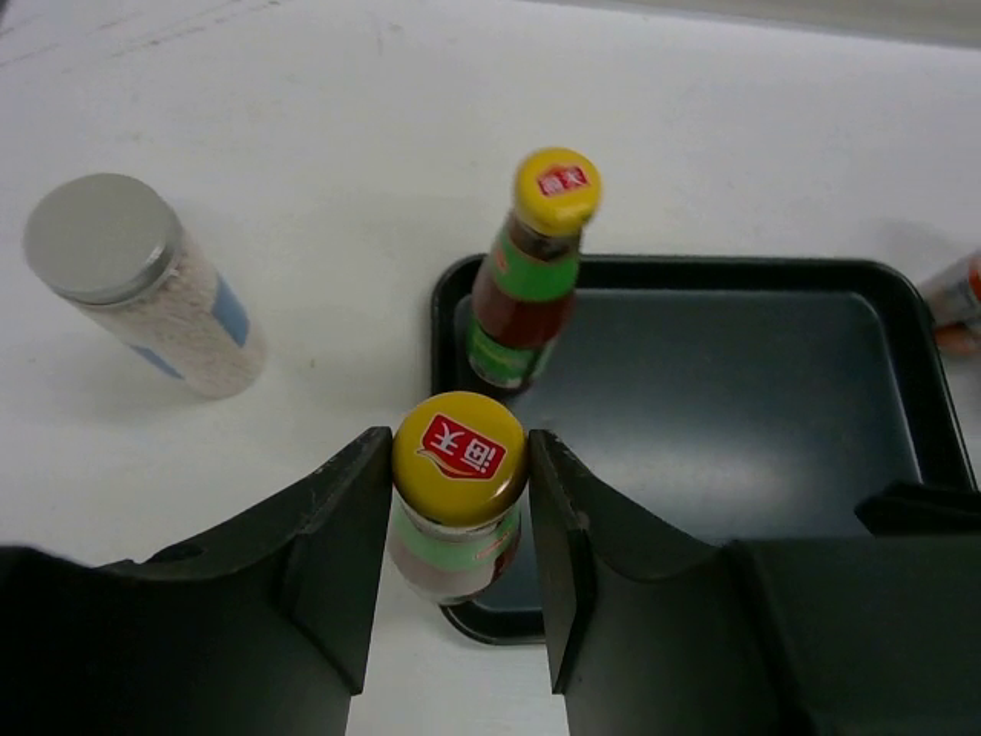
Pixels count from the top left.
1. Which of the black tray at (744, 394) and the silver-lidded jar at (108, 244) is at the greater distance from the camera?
The more distant is the black tray.
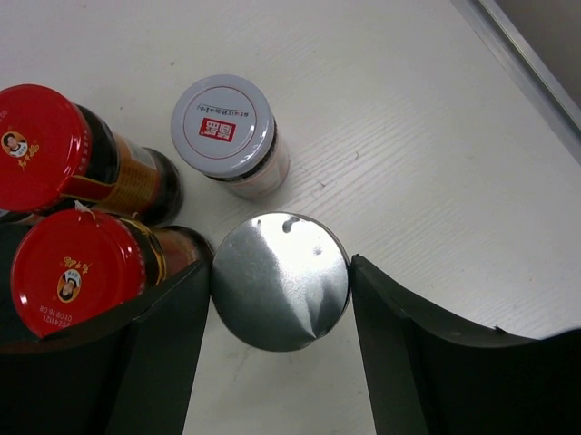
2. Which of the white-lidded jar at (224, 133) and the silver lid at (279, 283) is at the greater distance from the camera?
The more distant is the white-lidded jar.
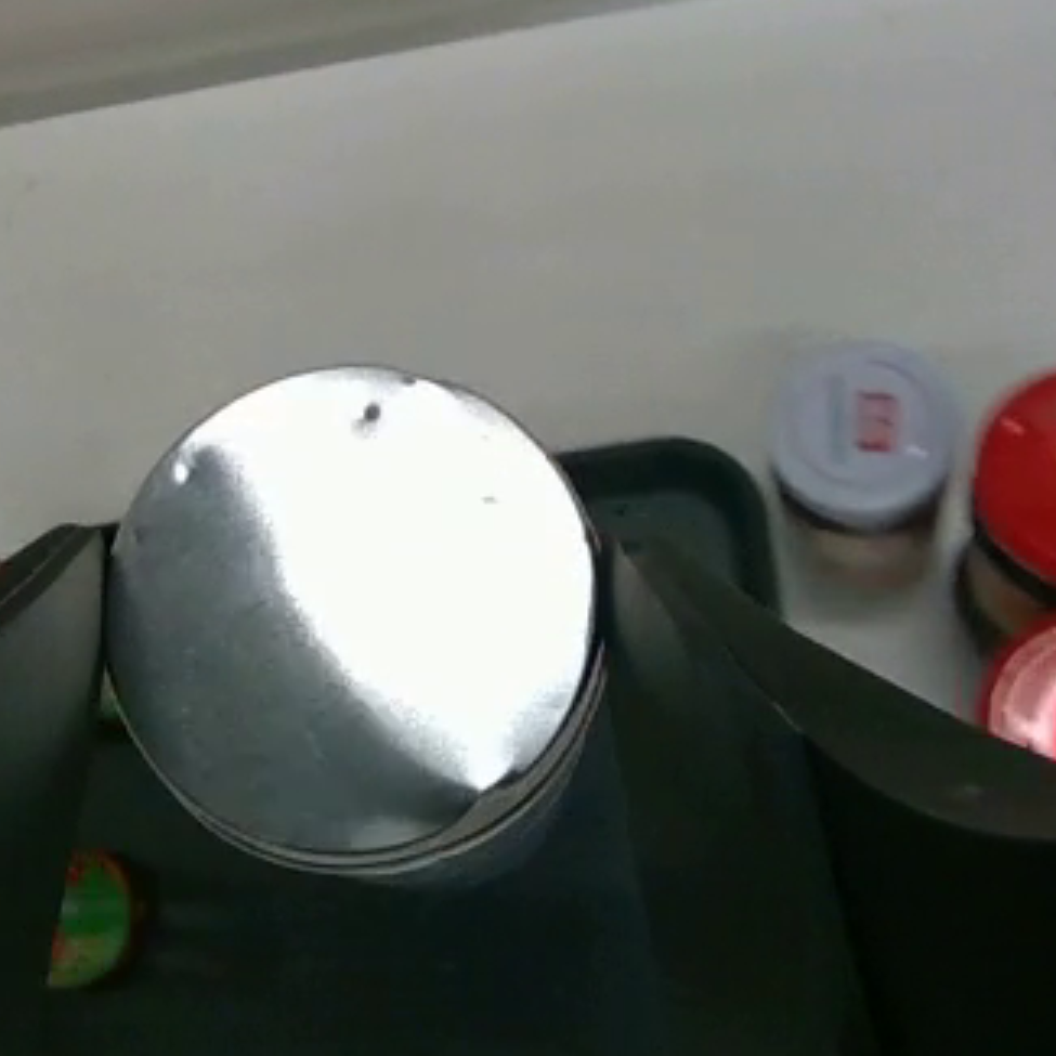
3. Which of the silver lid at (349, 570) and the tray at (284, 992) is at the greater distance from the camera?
The more distant is the tray.
